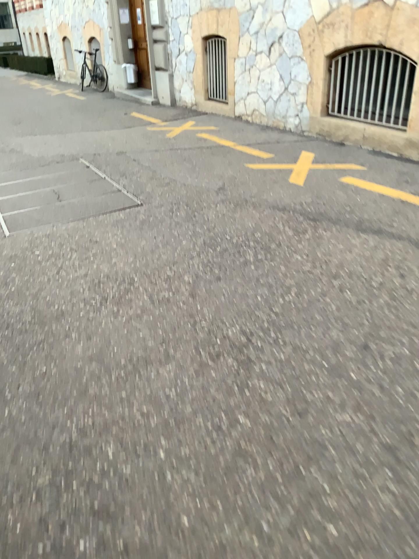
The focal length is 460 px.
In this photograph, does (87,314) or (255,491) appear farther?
(87,314)

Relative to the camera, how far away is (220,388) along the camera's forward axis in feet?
6.34

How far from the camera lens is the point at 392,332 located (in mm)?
2164

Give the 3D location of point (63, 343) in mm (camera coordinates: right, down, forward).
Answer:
(-729, 348, 2318)

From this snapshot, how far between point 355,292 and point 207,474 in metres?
1.35

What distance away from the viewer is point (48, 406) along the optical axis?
193 cm

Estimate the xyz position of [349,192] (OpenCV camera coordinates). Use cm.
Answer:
(120, -69, 394)

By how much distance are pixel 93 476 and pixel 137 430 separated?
0.23 m

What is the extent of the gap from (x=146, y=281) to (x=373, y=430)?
1.57 metres

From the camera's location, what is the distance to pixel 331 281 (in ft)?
8.55

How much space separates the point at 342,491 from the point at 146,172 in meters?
4.09

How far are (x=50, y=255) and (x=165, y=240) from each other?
2.72 ft

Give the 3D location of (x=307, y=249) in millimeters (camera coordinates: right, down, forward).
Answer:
(645, -159, 3004)

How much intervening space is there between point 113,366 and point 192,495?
79 centimetres

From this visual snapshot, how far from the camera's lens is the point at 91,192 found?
4.55 meters

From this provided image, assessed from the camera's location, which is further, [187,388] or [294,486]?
[187,388]

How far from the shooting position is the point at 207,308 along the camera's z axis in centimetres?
249

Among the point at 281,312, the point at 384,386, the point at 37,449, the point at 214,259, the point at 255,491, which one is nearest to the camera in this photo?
the point at 255,491

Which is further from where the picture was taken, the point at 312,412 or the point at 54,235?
the point at 54,235

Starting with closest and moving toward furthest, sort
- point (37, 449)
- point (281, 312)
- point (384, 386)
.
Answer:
1. point (37, 449)
2. point (384, 386)
3. point (281, 312)

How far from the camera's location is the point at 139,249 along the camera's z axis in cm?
324

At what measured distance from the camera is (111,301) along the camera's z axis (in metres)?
2.63

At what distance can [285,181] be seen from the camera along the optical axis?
14.2 ft
